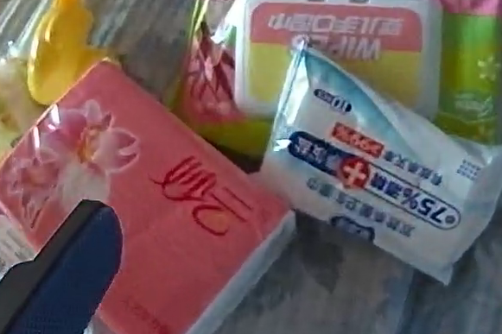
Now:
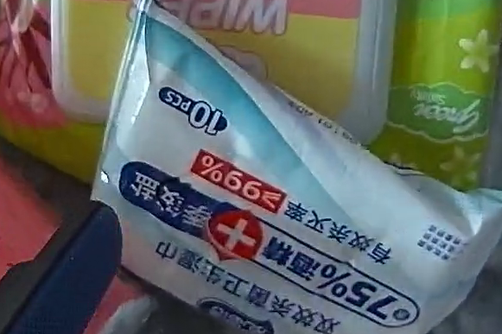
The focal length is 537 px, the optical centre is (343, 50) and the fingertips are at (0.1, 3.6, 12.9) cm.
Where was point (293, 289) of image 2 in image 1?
[387, 205]
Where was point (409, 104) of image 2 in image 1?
[451, 100]
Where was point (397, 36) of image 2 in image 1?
[442, 61]
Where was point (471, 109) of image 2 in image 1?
[487, 102]
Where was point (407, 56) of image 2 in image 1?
[448, 72]
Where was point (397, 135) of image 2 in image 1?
[445, 119]
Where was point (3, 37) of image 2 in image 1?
[194, 69]
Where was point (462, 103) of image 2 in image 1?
[481, 98]
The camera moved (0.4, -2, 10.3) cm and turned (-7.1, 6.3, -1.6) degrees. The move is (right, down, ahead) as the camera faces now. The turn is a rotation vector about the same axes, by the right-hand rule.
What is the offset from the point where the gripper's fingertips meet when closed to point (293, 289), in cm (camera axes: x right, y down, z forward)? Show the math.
Match in image 1: (387, 205)
Lens distortion: large, but it mostly cancels out here
With the camera's turn undone = (387, 205) rotated by (7.1, -6.3, 1.6) degrees = (324, 135)
Parallax in y = 135 - 289 = -154 px
Pixels from centre = 135 - 50 = 85 px
Depth = (focal length × move down - pixels from centre × move ahead) / parallax = (537 × (-2) - 85 × 10.3) / (-154) = (-1074 - 875.5) / (-154) = -1949.5 / (-154) = 12.7 cm
Right of the camera ≈ -1.3 cm
Down from the camera ≈ 6.1 cm
From the fingertips = (right, down, depth) - fingertips = (-1.3, 6.1, 12.7) - (0.1, 3.6, 12.9) = (-1.4, 2.5, -0.2) cm
Is that point where the fingertips would close? no
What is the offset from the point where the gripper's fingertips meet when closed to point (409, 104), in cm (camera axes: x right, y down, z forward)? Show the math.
Match in image 1: (451, 100)
Lens distortion: small
With the camera's turn undone = (451, 100) rotated by (7.1, -6.3, 1.6) degrees = (390, 35)
Parallax in y = 35 - 104 = -69 px
Pixels from centre = 35 - 50 = -15 px
Depth = (focal length × move down - pixels from centre × move ahead) / parallax = (537 × (-2) - (-15) × 10.3) / (-69) = (-1074 - (-154.5)) / (-69) = -919.5 / (-69) = 13.3 cm
Right of the camera = (x - centre x) × depth / focal length = (409 - 343) × 13.3 / 537 = 1.6 cm
Down from the camera = (y - centre y) × depth / focal length = (104 - 50) × 13.3 / 537 = 1.3 cm
From the fingertips = (right, down, depth) - fingertips = (1.6, 1.3, 13.3) - (0.1, 3.6, 12.9) = (1.5, -2.3, 0.4) cm
Is that point where the fingertips would close? no
